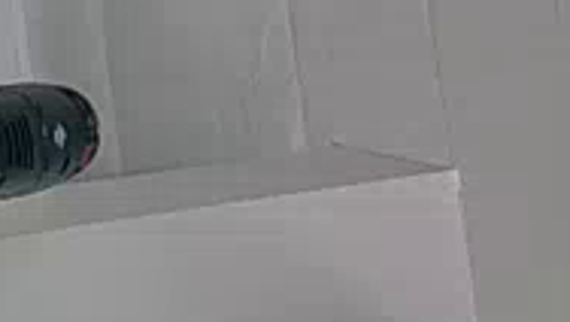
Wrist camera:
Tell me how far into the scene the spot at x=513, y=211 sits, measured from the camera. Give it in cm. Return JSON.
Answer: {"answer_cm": 109.0}
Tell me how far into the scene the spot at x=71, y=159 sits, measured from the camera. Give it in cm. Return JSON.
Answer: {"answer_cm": 30.3}
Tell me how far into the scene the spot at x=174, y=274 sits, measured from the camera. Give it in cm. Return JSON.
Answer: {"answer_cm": 43.4}
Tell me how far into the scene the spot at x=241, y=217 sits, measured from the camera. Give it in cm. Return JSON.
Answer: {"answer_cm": 43.8}
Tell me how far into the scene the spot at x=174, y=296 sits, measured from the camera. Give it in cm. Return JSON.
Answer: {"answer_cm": 43.5}
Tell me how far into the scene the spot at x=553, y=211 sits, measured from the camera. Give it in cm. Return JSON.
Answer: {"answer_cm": 110.2}
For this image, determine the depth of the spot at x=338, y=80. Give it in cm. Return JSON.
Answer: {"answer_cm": 103.8}
